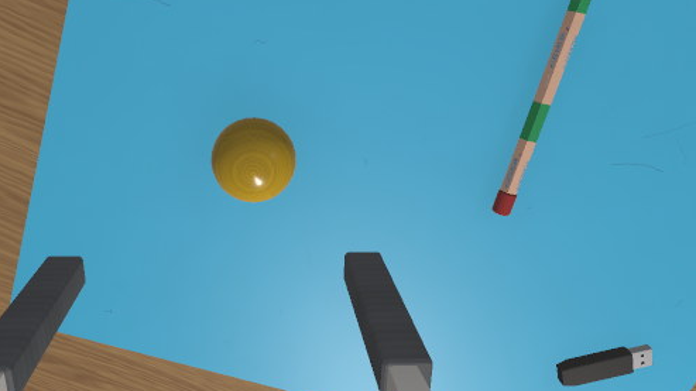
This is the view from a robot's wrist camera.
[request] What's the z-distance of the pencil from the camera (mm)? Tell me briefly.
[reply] It's roughly 262 mm from the lens.
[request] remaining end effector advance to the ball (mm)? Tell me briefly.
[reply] 113 mm forward.
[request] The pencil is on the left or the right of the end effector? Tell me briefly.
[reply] Right, that's it.
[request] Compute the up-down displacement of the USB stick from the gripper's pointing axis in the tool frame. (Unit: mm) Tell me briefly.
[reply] About 141 mm down.
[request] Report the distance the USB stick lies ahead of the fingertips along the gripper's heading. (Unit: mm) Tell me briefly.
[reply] About 145 mm along the axis.
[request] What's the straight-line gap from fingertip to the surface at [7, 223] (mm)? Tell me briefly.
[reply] Around 205 mm to the surface at [7, 223].
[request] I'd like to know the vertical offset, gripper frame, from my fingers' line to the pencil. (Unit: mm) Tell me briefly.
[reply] You need 16 mm up.
